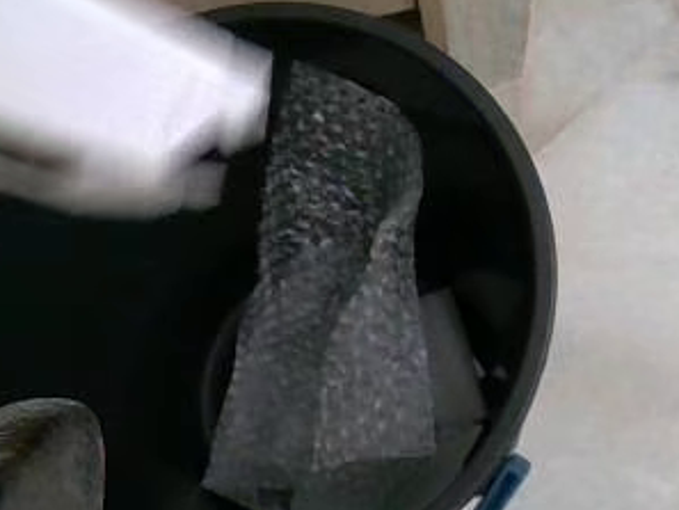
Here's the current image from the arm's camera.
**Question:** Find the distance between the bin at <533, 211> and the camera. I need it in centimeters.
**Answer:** 40.7 centimetres

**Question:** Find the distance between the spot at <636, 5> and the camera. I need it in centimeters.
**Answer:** 72.9 centimetres

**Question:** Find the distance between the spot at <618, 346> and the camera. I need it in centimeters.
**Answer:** 64.6 centimetres

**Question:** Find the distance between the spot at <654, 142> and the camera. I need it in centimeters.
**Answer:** 69.1 centimetres

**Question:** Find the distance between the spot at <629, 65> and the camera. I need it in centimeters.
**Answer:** 71.5 centimetres

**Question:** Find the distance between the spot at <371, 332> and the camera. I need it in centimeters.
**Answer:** 45.5 centimetres

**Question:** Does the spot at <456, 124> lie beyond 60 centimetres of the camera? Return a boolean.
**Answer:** False

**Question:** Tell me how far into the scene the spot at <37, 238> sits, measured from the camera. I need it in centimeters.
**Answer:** 49.0 centimetres

